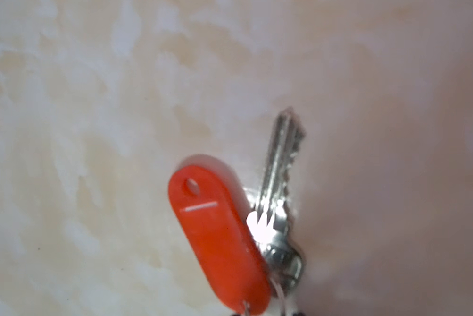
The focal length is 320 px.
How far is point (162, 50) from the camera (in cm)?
8.2
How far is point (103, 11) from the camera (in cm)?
8.3
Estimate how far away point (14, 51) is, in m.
0.100
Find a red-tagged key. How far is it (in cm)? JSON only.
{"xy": [228, 257], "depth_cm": 9.6}
